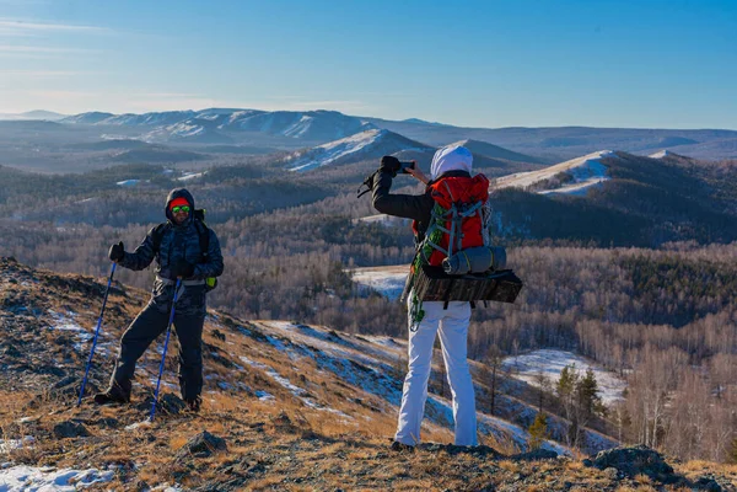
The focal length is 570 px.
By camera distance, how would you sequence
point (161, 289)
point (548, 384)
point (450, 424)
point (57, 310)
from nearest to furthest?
point (161, 289) → point (57, 310) → point (450, 424) → point (548, 384)

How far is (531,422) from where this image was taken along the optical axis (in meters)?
58.7

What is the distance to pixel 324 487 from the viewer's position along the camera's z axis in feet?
22.5

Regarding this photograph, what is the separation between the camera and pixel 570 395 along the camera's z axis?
55.6 m

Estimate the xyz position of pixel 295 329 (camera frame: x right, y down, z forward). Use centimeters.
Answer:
(-760, 863, 5891)

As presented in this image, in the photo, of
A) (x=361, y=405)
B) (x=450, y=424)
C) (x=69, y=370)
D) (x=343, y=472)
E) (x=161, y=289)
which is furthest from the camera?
(x=450, y=424)

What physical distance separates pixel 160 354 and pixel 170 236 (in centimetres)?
853

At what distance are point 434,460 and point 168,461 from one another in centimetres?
355

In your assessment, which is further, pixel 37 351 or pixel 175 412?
pixel 37 351

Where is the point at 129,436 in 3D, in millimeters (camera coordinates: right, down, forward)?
(-3627, 2881, 8594)

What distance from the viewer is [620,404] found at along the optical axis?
233ft

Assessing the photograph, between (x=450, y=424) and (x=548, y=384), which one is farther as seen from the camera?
(x=548, y=384)

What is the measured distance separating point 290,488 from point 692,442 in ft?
206

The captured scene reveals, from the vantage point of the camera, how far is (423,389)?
7.98 meters

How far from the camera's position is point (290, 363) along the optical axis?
31.2 metres

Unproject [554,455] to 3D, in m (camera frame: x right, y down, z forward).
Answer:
(2.59, 2.91, 7.87)

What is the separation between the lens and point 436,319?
7.88m

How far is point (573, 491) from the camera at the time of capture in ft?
21.6

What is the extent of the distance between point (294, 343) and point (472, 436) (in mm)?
34164

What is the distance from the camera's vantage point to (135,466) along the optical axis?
24.8 feet

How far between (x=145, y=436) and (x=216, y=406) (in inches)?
126

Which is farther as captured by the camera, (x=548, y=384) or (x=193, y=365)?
(x=548, y=384)

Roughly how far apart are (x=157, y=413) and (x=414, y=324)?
15.9ft
